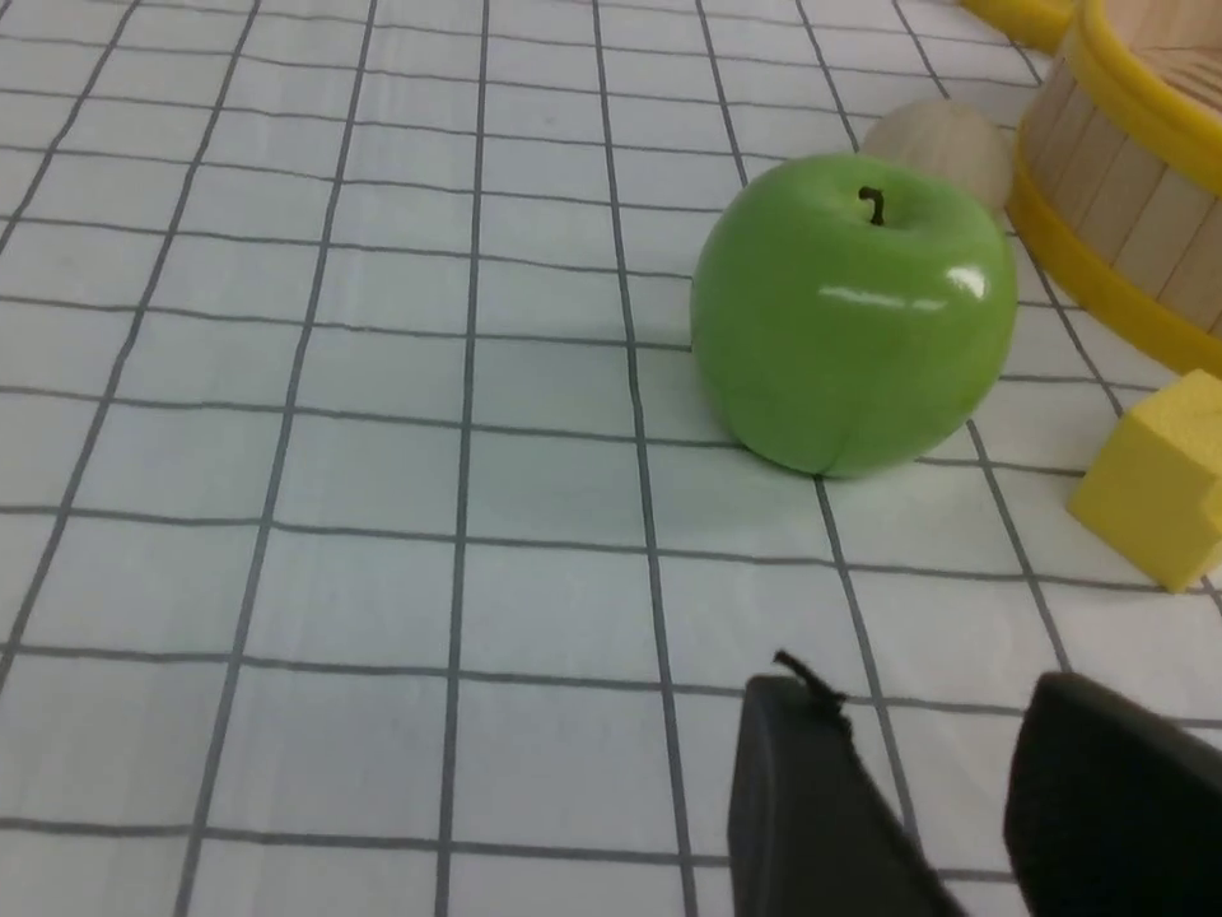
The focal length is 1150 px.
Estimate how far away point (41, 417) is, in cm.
29.7
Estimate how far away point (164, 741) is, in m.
0.236
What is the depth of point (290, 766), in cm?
23.4
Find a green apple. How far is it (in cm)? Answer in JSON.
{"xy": [852, 288], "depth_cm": 26.4}
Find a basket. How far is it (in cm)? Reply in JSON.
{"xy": [1146, 208], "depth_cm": 34.7}
